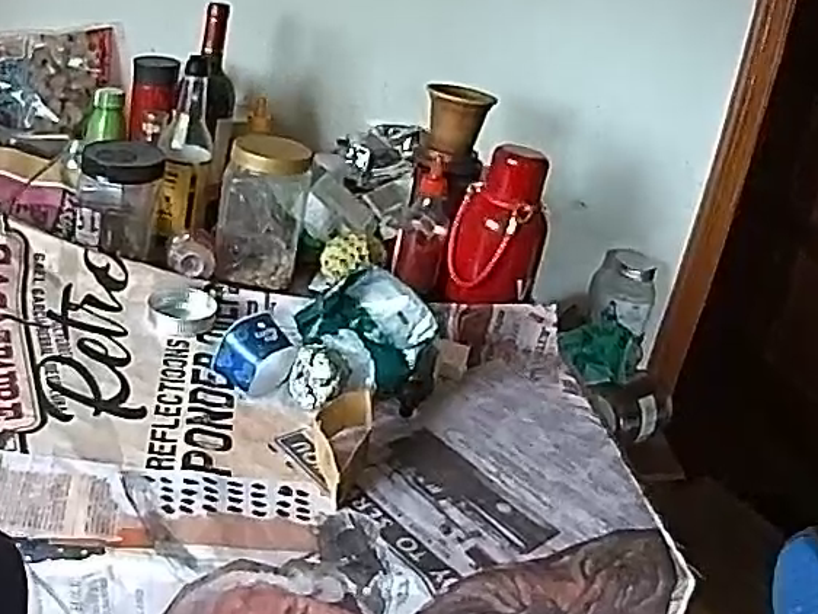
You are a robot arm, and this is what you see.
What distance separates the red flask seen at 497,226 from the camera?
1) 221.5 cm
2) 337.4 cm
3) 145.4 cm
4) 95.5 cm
4
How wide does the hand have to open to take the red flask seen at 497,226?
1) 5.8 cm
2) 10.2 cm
2
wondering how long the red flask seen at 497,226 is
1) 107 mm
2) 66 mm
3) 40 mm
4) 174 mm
4
